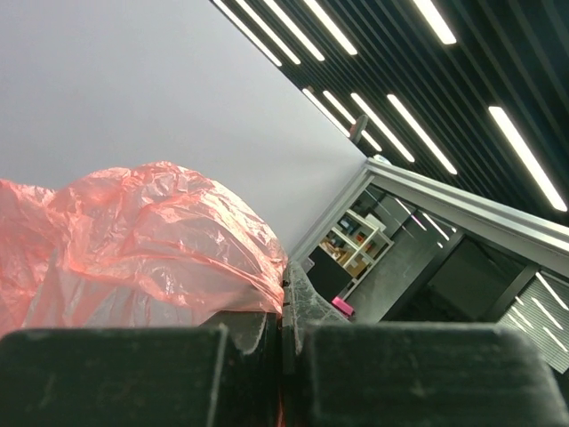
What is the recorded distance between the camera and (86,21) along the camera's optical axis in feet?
2.224

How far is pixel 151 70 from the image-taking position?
28.82 inches

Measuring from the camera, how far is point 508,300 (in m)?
4.199

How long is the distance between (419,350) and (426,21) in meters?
2.680

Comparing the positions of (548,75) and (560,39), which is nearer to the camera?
(560,39)

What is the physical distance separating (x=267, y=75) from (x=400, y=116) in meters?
3.430

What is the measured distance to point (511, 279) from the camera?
425.2cm

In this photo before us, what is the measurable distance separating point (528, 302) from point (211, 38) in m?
4.560

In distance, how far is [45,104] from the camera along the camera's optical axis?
693 mm

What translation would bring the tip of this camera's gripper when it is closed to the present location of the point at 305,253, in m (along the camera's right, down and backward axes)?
(0.052, 0.077, -0.784)

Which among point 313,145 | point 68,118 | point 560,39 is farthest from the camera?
point 560,39

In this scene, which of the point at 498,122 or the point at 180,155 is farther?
the point at 498,122

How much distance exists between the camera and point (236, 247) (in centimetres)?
11.8

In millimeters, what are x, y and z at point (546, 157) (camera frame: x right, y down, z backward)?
(1794, -381, -2604)

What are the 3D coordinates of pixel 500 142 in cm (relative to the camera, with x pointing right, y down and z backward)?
(162.3, -53.2, -287.1)

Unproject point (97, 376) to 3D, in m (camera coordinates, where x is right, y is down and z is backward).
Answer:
(-0.015, 0.013, -0.031)

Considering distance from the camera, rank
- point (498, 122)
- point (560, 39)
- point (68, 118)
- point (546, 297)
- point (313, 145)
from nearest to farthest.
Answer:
point (68, 118) < point (313, 145) < point (560, 39) < point (498, 122) < point (546, 297)

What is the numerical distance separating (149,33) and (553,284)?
4.644 meters

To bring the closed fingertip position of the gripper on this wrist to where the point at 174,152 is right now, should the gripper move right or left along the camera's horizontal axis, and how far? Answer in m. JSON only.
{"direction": "left", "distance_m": 0.223}

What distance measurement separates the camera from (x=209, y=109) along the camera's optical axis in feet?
2.578

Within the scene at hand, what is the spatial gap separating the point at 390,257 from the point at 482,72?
3.636 m

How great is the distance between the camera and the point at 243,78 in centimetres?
79.0

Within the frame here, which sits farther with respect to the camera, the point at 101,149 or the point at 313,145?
the point at 313,145

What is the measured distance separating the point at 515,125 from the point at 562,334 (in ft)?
8.117

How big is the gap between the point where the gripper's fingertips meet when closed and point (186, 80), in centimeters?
69.6

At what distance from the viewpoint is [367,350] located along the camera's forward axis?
3.3 cm

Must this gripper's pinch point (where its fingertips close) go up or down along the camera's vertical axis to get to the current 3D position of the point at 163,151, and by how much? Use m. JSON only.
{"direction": "up", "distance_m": 0.144}
